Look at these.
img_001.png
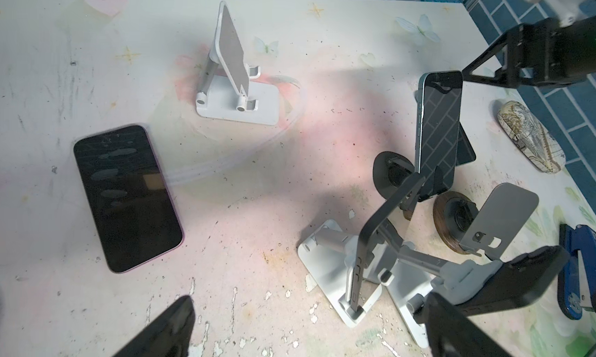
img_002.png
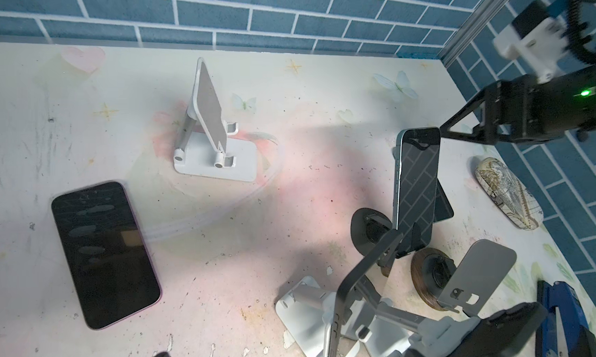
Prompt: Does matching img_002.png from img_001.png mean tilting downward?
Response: no

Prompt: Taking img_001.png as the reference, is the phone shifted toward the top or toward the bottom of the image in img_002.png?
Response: toward the bottom

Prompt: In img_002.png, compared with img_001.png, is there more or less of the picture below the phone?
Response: less

